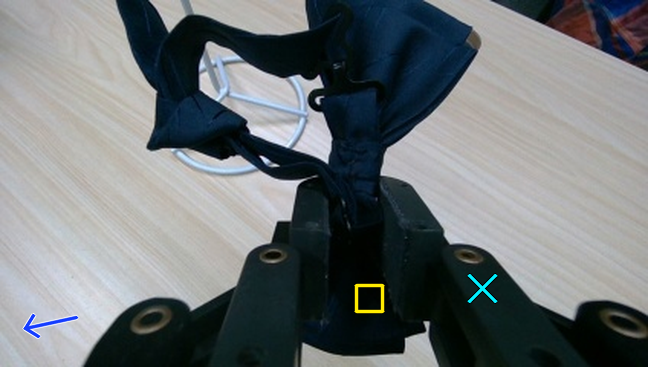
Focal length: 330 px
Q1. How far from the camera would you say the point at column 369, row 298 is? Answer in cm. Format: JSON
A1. {"answer_cm": 9.0}

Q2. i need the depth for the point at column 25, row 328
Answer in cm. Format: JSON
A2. {"answer_cm": 23.8}

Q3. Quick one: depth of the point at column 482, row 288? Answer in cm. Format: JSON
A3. {"answer_cm": 6.1}

